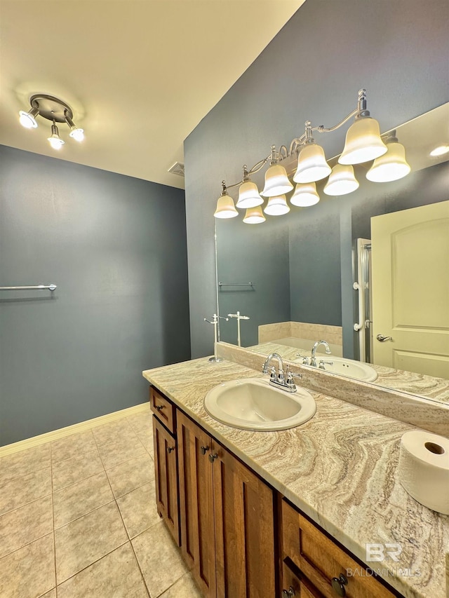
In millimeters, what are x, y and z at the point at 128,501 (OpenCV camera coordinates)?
(-624, 1312, 1537)

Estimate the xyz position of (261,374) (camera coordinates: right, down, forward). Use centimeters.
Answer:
(21, 42, 132)

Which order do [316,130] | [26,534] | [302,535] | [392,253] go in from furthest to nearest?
[26,534] → [316,130] → [392,253] → [302,535]

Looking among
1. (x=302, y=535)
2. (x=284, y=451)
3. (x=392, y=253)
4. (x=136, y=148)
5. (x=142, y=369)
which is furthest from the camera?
(x=142, y=369)

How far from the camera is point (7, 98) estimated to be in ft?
5.06

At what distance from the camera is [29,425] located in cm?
214

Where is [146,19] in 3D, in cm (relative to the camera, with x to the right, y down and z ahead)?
(-39, -139, 118)

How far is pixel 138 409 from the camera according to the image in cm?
271

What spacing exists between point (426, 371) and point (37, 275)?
2828 millimetres

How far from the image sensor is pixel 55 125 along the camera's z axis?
175 centimetres

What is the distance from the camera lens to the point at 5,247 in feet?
6.74

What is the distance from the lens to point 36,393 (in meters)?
2.18

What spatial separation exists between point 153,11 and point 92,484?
2.83 metres

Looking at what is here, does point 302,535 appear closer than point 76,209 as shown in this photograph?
Yes

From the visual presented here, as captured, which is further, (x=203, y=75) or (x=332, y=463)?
(x=203, y=75)

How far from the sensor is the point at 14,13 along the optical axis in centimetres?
112

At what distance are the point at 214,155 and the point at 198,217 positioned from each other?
1.59 feet

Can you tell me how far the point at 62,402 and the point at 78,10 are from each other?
9.10 feet

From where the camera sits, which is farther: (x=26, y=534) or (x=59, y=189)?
(x=59, y=189)

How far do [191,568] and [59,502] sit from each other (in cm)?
106

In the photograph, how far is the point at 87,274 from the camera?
2.43 metres

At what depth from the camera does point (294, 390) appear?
1.04m

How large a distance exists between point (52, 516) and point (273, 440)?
64.7 inches
